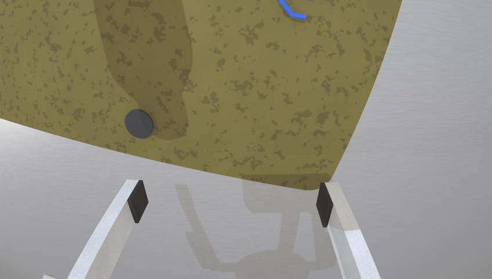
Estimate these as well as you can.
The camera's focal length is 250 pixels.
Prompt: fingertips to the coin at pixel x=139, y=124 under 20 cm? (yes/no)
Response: Yes

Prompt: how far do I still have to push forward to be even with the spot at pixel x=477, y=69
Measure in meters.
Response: 0.042 m

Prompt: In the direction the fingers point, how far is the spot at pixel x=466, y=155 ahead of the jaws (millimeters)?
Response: 47 mm

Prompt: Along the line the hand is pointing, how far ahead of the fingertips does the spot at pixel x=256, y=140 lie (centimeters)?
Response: 4.9 cm

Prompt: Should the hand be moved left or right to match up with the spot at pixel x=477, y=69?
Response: Right

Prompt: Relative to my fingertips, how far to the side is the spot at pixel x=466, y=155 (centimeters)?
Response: Right by 21.7 cm

